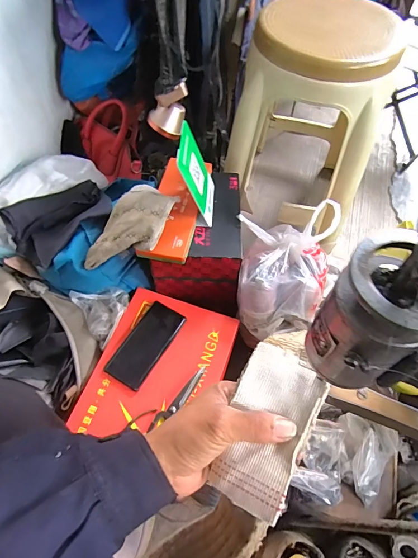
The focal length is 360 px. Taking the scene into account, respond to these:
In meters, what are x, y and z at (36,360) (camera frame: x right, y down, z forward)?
(-0.299, 0.140, 0.624)

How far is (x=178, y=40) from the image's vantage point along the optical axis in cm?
61.6

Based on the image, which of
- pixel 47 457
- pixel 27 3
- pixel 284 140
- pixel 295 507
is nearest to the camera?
pixel 47 457

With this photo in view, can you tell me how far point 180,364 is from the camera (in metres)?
0.643

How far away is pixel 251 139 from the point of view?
0.722 meters

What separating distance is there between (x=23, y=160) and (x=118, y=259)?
1.111 feet

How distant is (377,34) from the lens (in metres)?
0.660

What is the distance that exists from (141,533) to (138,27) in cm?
89.2

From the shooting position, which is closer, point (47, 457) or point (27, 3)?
point (47, 457)

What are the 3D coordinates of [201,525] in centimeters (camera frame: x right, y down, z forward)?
(-0.9, 30.1, 44.2)

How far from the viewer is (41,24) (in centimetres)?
71.6

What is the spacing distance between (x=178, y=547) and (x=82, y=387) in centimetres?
29.1

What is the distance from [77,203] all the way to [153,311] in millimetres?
249

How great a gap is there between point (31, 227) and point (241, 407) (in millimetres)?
536

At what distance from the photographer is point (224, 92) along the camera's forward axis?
0.780m

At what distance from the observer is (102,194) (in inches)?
27.49

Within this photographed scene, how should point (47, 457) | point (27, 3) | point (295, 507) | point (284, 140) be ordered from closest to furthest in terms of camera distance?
point (47, 457) < point (295, 507) < point (27, 3) < point (284, 140)

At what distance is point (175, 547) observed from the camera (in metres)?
0.456

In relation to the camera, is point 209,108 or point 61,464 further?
point 209,108

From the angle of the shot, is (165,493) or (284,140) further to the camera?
(284,140)

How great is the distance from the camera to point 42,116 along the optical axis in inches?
31.16

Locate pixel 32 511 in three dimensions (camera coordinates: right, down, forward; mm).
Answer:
(-119, 157, 244)

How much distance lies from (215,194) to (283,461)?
0.520 m
